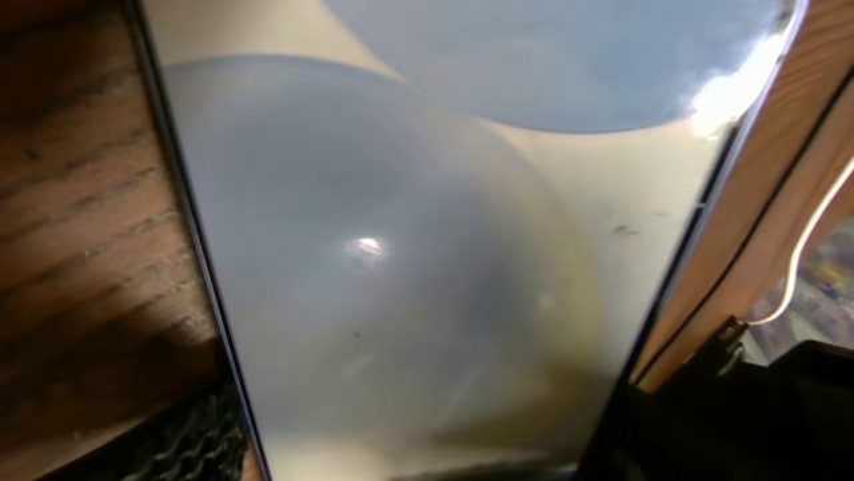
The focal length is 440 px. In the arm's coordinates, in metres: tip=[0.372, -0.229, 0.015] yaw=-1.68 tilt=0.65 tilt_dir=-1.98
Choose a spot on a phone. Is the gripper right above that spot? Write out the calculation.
Phone: at (455, 158)
Spot straight below the gripper: (423, 394)
Error right in the picture ≈ 0.012 m
Error up in the picture ≈ 0.050 m
Picture right, in the arm's axes = (cos(yaw), sin(yaw)) = (cos(-1.68), sin(-1.68)) = (-0.109, -0.994)
Picture up, in the arm's axes = (-sin(yaw), cos(yaw)) = (0.994, -0.109)
Move = error right · picture right + error up · picture up = 0.012 · (-0.109, -0.994) + 0.050 · (0.994, -0.109) = (0.048, -0.017) m
Target = tip + move = (0.372, -0.229) + (0.048, -0.017) = (0.420, -0.246) m
Distance to move = √(0.048² + (-0.017)²) = 0.051 m
Lined up (within 0.02 m)? 0.051 ≥ 0.02, so no
